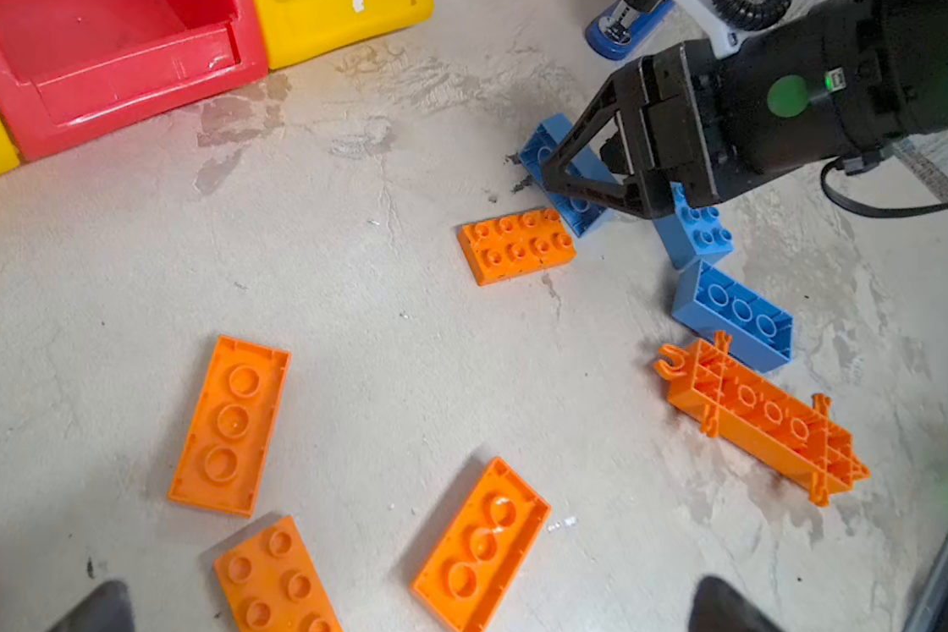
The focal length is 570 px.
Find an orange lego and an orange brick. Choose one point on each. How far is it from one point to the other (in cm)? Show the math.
Orange lego: pixel (467, 575), depth ~ 23.4 cm
Orange brick: pixel (235, 413), depth ~ 23.6 cm
Difference in the image plane ~ 11.4 cm
Depth difference = 23.6 - 23.4 = 0.2 cm
Straight-line distance = sqrt(difference in the image plane**2 + depth difference**2) = sqrt(11.4**2 + 0.2**2) = 11.4 cm
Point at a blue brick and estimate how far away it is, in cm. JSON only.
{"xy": [715, 304], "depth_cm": 32.3}
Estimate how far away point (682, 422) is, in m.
0.31
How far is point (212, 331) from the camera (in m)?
0.26
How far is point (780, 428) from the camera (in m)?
0.30
